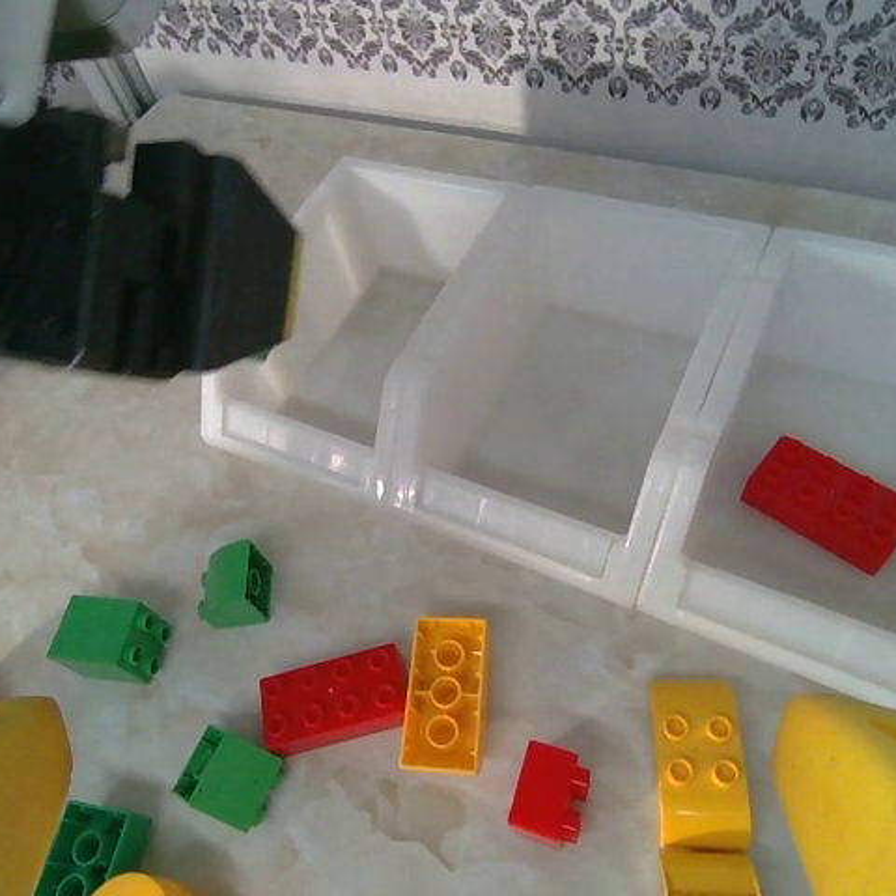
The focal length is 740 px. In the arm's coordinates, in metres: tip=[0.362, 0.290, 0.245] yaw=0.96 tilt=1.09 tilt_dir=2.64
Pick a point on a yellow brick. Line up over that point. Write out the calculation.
Yellow brick: pixel (445, 700)
Going straight down, the gripper lands: below the picture
Error right in the picture ≈ -0.034 m
Error up in the picture ≈ 0.074 m
Picture right, in the arm's axes = (cos(yaw), sin(yaw)) = (cos(0.96), sin(0.96)) = (0.574, 0.819)
Picture up, in the arm's axes = (-sin(yaw), cos(yaw)) = (-0.819, 0.574)
Move = error right × picture right + error up × picture up = -0.034 × (0.574, 0.819) + 0.074 × (-0.819, 0.574) = (-0.080, 0.015) m
New position = tip + move = (0.362, 0.290) + (-0.080, 0.015) = (0.282, 0.305) m
Distance to move = √((-0.080)² + 0.015²) = 0.081 m
Lined up to begin with (within 0.02 m)? 0.081 ≥ 0.02, so no
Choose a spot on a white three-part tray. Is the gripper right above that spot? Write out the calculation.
White three-part tray: pixel (557, 374)
Going straight down, the gripper lands: below the picture
Error right in the picture ≈ 0.034 m
Error up in the picture ≈ 0.252 m
Picture right, in the arm's axes = (cos(yaw), sin(yaw)) = (cos(0.96), sin(0.96)) = (0.574, 0.819)
Picture up, in the arm's axes = (-sin(yaw), cos(yaw)) = (-0.819, 0.574)
Move = error right × picture right + error up × picture up = 0.034 × (0.574, 0.819) + 0.252 × (-0.819, 0.574) = (-0.187, 0.172) m
New position = tip + move = (0.362, 0.290) + (-0.187, 0.172) = (0.175, 0.462) m
Distance to move = √((-0.187)² + 0.172²) = 0.254 m
Lined up (within 0.02 m)? 0.254 ≥ 0.02, so no
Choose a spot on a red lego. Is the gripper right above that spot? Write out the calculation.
Red lego: pixel (811, 493)
Going straight down, the gripper lands: below the picture
Error right in the picture ≈ 0.133 m
Error up in the picture ≈ 0.148 m
Picture right, in the arm's axes = (cos(yaw), sin(yaw)) = (cos(0.96), sin(0.96)) = (0.574, 0.819)
Picture up, in the arm's axes = (-sin(yaw), cos(yaw)) = (-0.819, 0.574)
Move = error right × picture right + error up × picture up = 0.133 × (0.574, 0.819) + 0.148 × (-0.819, 0.574) = (-0.045, 0.194) m
New position = tip + move = (0.362, 0.290) + (-0.045, 0.194) = (0.317, 0.484) m
Distance to move = √((-0.045)² + 0.194²) = 0.199 m
Lined up (within 0.02 m)? 0.199 ≥ 0.02, so no
